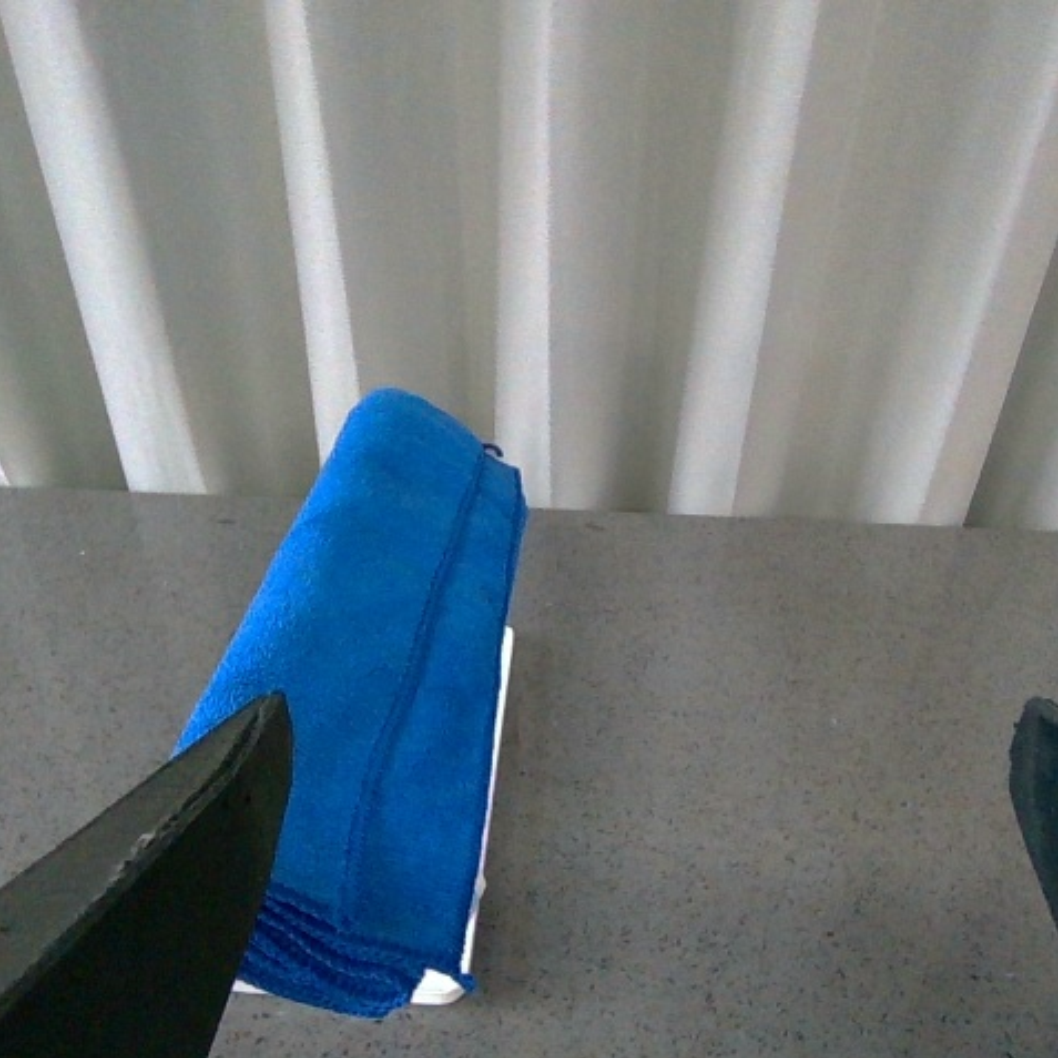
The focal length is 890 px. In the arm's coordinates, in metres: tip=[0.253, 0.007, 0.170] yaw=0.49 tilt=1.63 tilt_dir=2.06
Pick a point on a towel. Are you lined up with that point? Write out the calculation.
Towel: at (373, 666)
Going straight down, the gripper lands: below the picture
Gap right in the picture ≈ -0.075 m
Gap up in the picture ≈ 0.192 m
Picture right, in the arm's axes = (cos(yaw), sin(yaw)) = (cos(0.49), sin(0.49)) = (0.882, 0.471)
Picture up, in the arm's axes = (-sin(yaw), cos(yaw)) = (-0.471, 0.882)
Move = gap right × picture right + gap up × picture up = -0.075 × (0.882, 0.471) + 0.192 × (-0.471, 0.882) = (-0.157, 0.134) m
Goal = tip + move = (0.253, 0.007) + (-0.157, 0.134) = (0.096, 0.141) m
Length of the move = √((-0.157)² + 0.134²) = 0.206 m
Lined up (within 0.02 m)? 0.206 ≥ 0.02, so no
